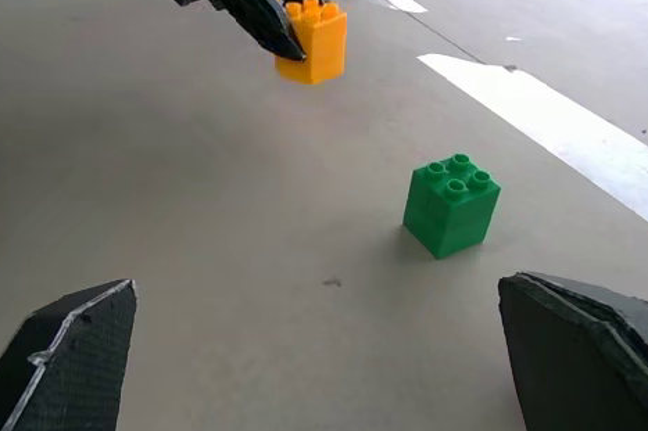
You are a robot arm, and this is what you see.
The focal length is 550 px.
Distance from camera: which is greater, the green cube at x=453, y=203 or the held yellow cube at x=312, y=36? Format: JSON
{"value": "held yellow cube"}
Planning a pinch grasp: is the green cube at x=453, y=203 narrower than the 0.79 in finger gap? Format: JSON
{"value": false}
